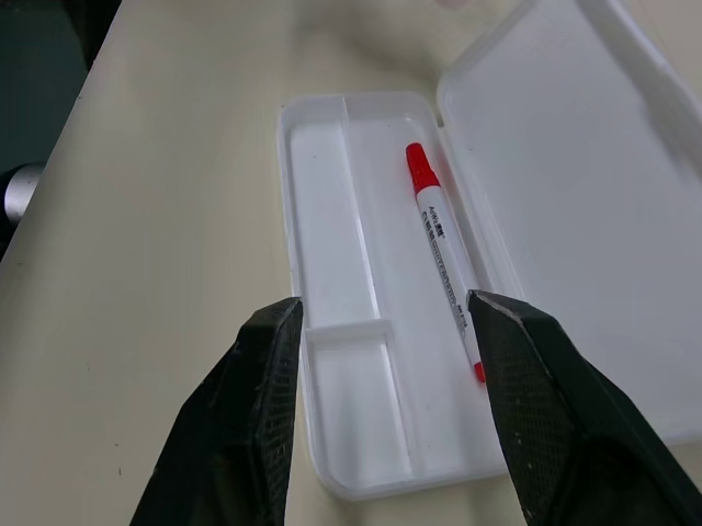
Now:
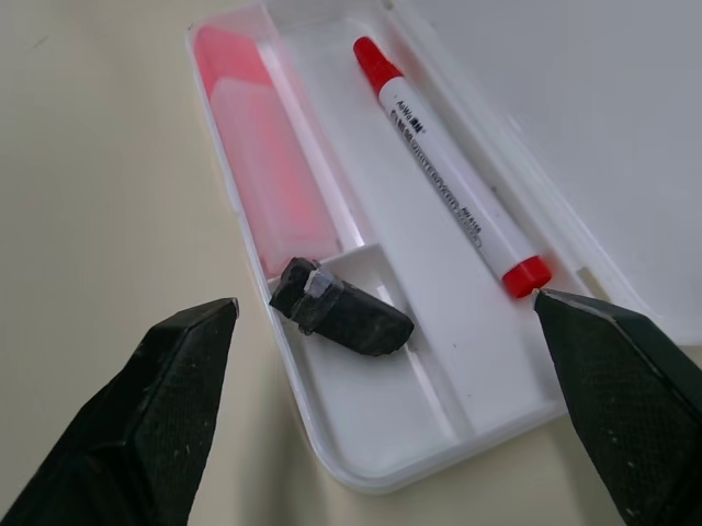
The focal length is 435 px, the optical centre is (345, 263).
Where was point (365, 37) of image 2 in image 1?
[417, 144]
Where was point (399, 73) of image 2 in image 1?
[437, 182]
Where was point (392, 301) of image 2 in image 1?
[390, 366]
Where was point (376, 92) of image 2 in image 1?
[416, 192]
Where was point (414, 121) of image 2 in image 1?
[438, 226]
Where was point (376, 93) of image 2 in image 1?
[415, 193]
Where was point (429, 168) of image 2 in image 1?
[441, 266]
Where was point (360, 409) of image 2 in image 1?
[349, 438]
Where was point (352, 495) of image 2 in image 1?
[331, 497]
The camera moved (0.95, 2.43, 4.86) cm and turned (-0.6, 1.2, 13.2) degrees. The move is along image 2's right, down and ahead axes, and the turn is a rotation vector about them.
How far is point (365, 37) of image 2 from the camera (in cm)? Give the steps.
In image 1: (417, 144)
Lens distortion: small
With the camera's turn undone = (417, 144) rotated by (0.6, -1.2, -13.2) degrees = (378, 127)
Parallax in y = 127 − 37 = 90 px
Pixels from centre = 127 − 263 = -136 px
Depth = (focal length × move down − pixels from centre × move ahead) ÷ parallax = (435 × 2.43 − (-136) × 4.86) ÷ 90 = (1057.05 − (-660.96)) ÷ 90 = 1718.01 ÷ 90 = 19.1 cm
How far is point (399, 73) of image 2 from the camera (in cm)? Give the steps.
In image 1: (437, 182)
Lens distortion: small
With the camera's turn undone = (437, 182) rotated by (0.6, -1.2, -13.2) degrees = (406, 160)
Parallax in y = 160 − 73 = 87 px
Pixels from centre = 160 − 263 = -103 px
Depth = (focal length × move down − pixels from centre × move ahead) ÷ parallax = (435 × 2.43 − (-103) × 4.86) ÷ 87 = (1057.05 − (-500.58)) ÷ 87 = 1557.63 ÷ 87 = 17.9 cm
